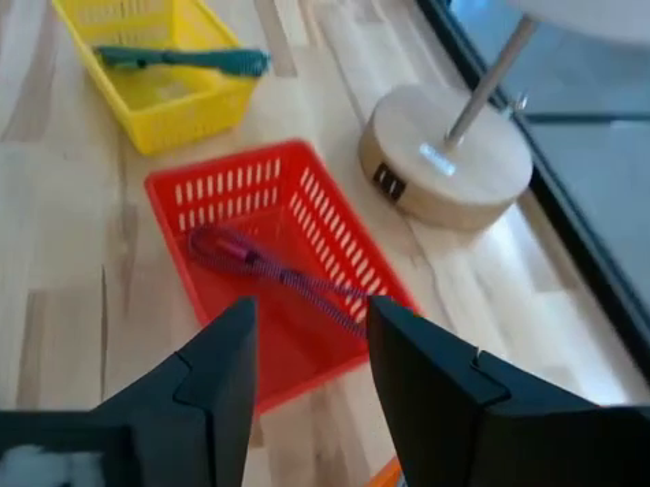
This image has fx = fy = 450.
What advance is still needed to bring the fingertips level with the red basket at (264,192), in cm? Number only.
21.3
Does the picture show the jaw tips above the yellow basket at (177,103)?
no
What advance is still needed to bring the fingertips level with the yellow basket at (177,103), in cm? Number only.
22.7
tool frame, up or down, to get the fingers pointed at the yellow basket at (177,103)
up
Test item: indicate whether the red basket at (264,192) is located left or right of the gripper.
left
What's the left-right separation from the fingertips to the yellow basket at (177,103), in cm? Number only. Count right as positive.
-8.2
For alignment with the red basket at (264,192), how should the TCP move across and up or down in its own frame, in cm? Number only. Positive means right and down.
-2.2, 2.1
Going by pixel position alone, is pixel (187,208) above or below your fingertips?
above
